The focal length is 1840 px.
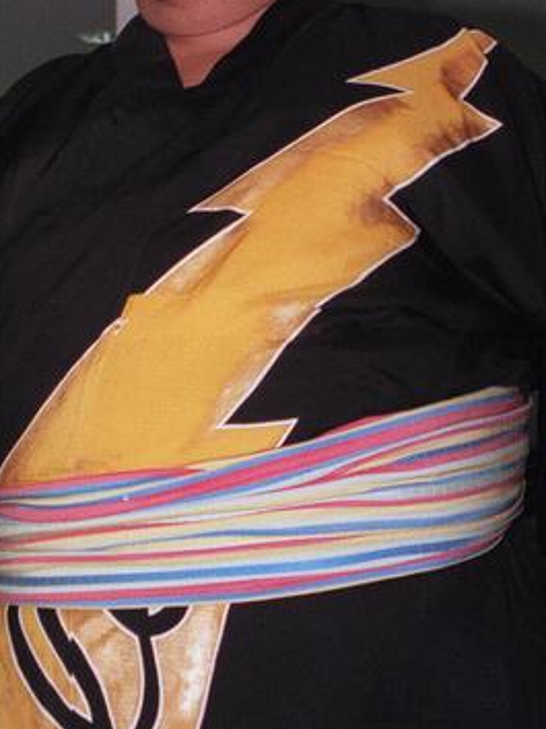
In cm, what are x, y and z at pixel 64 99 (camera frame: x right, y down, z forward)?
(-19, -24, 167)

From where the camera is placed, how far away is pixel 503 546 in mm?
1575

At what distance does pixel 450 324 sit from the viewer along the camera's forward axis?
1.54 meters

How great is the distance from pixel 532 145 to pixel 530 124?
18mm

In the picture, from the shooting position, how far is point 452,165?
5.06 ft

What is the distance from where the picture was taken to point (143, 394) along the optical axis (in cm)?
148

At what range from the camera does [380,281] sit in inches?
59.0

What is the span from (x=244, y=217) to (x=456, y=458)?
0.85 ft

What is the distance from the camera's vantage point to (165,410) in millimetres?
1467

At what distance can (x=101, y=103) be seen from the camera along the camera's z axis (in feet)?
5.41

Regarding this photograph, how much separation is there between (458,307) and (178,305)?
238mm

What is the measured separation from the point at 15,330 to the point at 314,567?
1.09ft

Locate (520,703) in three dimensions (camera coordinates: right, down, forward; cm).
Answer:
(21, 28, 151)

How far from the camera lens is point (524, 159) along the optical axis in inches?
63.2

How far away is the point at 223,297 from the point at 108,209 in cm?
15

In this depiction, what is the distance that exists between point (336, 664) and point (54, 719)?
0.25m

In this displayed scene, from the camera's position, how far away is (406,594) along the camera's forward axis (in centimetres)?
148

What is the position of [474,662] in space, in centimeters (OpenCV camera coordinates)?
(17, 24, 150)
